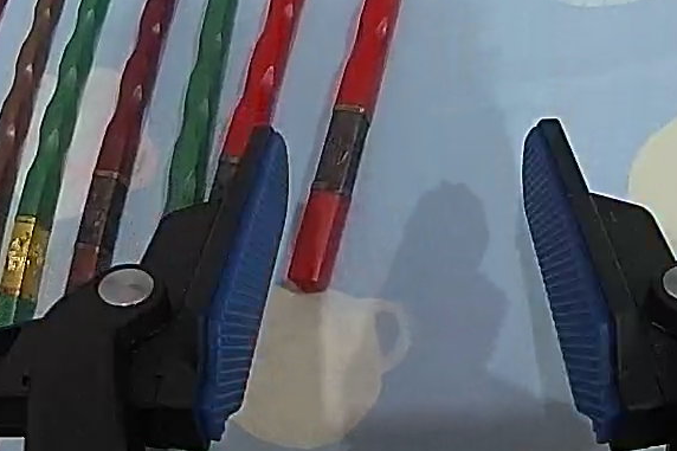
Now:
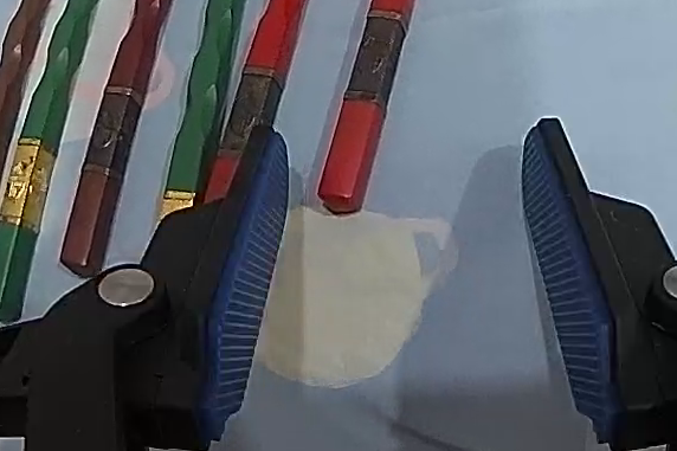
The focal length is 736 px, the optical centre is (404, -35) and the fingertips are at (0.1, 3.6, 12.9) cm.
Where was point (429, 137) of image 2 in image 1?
[389, 226]
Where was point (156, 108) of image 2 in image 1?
[141, 190]
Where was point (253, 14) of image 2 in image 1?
[229, 104]
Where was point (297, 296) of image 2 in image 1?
[272, 367]
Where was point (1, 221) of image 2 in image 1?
[2, 293]
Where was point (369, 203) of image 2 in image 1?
[335, 284]
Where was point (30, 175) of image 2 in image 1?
[27, 250]
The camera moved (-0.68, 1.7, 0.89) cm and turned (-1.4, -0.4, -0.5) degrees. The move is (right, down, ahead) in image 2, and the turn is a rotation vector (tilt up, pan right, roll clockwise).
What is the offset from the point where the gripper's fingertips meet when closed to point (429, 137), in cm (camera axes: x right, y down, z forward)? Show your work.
Same point in image 1: (389, 226)
Lens distortion: too large to triangulate
Depth ≈ 13.4 cm
Right of the camera = (x - centre x) × depth / focal length = (429 - 404) × 13.4 / 736 = 0.5 cm
Down from the camera = (y - centre y) × depth / focal length = (137 - (-35)) × 13.4 / 736 = 3.1 cm
From the fingertips = (right, down, depth) - fingertips = (0.5, 3.1, 13.4) - (0.1, 3.6, 12.9) = (0.4, -0.5, 0.5) cm
Would closing now pinch that exact spot? maybe
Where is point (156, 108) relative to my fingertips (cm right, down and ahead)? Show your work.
Same point in image 1: (141, 190)
Lens distortion: too large to triangulate
Depth ≈ 14.6 cm
Right of the camera ≈ -5.2 cm
Down from the camera ≈ 3.0 cm
From the fingertips = (right, down, depth) - fingertips = (-5.2, 3.0, 14.6) - (0.1, 3.6, 12.9) = (-5.3, -0.6, 1.7) cm
Would closing now pinch that exact spot? no
